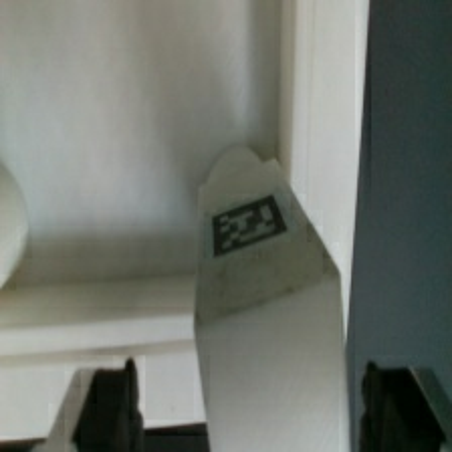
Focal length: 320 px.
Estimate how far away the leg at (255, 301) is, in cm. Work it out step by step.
Physical size: about 3.1 cm
Edge pixels: (197, 305), (340, 296)
Size in the image = sqrt((340 - 197)^2 + (305 - 296)^2) = 143 px
Distance = focal length * physical size / size in the image = 320 * 3.1 / 143 = 6.9 cm
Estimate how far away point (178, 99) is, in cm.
14.3
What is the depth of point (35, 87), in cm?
13.8
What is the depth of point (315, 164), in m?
0.126
